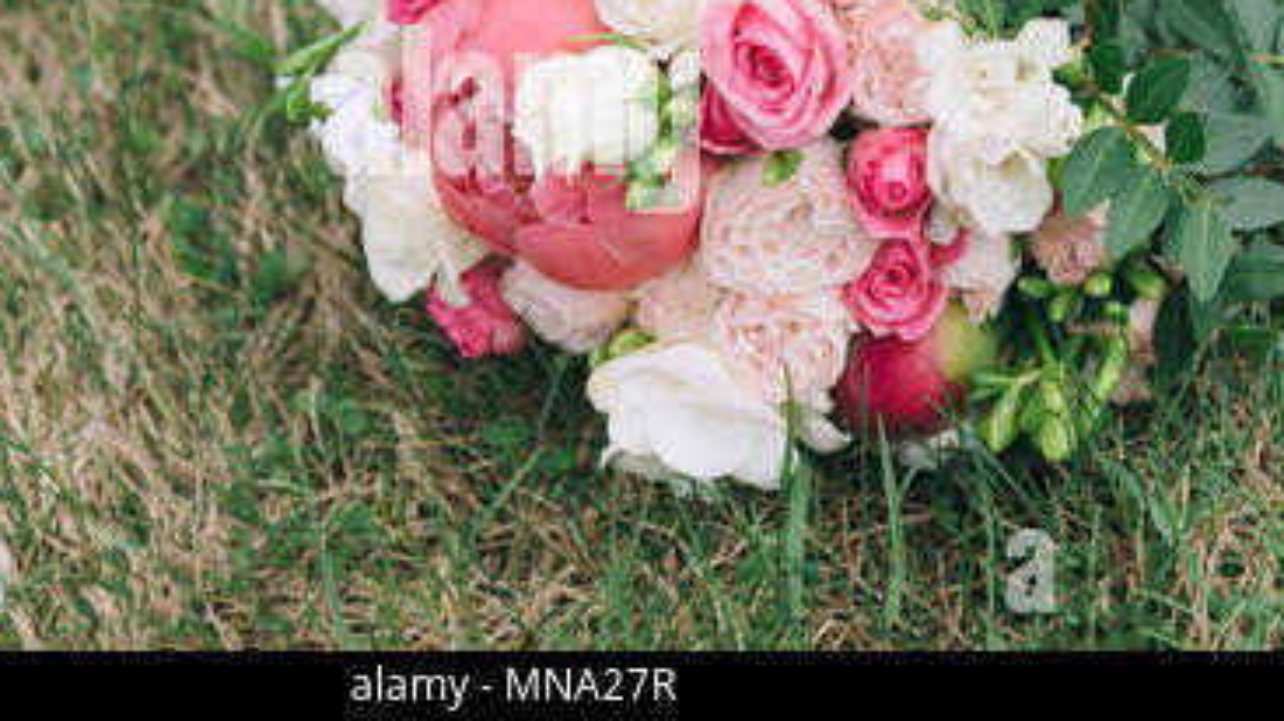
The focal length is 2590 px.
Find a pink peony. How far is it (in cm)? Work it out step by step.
Location: (502, 169)
Edge pixels: (439, 1), (631, 285)
Span in pixels = sqrt((631 - 439)^2 + (285 - 1)^2) = 343 px
Real span: about 9.6 cm
Depth = focal length * real span / span in pixels = 2590 * 9.6 / 343 = 72.5 cm
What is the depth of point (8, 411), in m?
0.86
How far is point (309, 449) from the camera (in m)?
0.85
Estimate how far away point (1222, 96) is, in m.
0.77
